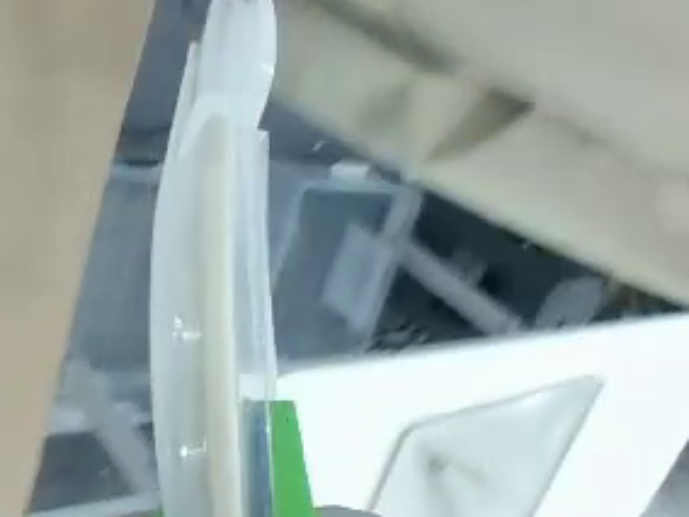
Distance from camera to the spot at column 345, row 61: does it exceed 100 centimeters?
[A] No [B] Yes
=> [A] No
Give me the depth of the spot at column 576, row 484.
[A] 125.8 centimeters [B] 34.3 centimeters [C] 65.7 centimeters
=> [A] 125.8 centimeters
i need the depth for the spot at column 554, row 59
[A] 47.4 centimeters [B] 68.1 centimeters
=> [A] 47.4 centimeters
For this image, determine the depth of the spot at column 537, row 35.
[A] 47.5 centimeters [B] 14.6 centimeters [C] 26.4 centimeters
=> [A] 47.5 centimeters
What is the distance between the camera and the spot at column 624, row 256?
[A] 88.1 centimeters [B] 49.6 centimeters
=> [B] 49.6 centimeters
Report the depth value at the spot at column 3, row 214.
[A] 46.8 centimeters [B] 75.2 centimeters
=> [A] 46.8 centimeters
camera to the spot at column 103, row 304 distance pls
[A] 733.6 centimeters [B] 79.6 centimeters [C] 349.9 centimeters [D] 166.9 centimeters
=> [D] 166.9 centimeters
